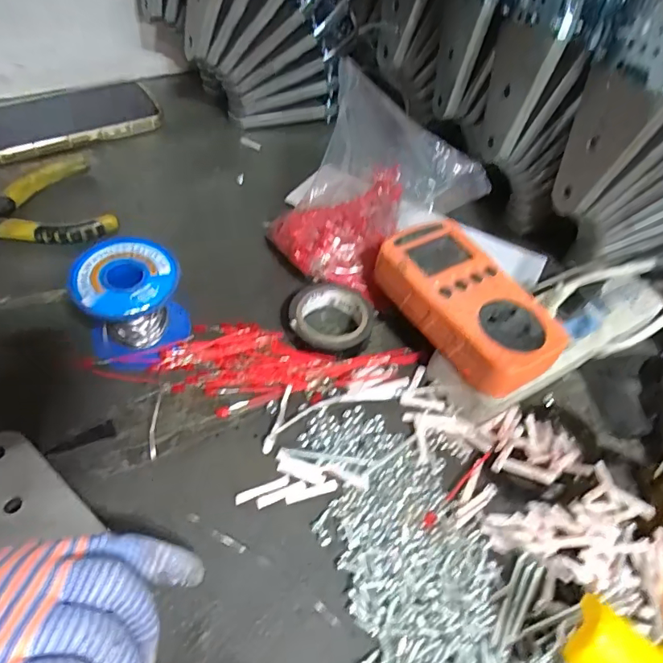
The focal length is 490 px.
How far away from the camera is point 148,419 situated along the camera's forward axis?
12.23 inches

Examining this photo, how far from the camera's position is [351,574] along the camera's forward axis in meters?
0.268

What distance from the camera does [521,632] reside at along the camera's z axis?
25.8cm

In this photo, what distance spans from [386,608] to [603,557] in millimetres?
131

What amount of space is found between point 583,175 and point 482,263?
3.89 inches

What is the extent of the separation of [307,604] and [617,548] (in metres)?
0.182

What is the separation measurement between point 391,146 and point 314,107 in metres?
0.176

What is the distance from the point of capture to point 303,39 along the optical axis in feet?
1.516

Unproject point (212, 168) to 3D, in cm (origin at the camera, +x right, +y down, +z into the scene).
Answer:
(-11.7, -16.0, 48.6)

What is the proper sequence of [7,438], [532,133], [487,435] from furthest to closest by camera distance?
[532,133]
[487,435]
[7,438]

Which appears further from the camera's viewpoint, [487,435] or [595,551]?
[487,435]

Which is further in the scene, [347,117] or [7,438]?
[347,117]

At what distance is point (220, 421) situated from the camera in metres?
0.314

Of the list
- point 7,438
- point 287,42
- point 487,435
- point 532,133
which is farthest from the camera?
point 287,42

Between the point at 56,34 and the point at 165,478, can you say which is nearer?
the point at 165,478

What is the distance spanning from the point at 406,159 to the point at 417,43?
0.136 meters

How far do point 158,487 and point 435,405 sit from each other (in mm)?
182

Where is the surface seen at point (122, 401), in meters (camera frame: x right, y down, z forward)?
(-0.134, 0.045, 0.317)

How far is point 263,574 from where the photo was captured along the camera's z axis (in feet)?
0.869

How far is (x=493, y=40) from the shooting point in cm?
37.9

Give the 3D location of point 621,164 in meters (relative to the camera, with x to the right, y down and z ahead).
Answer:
(0.193, -0.111, 0.328)

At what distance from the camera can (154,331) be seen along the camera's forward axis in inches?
13.16

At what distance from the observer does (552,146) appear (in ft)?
1.298
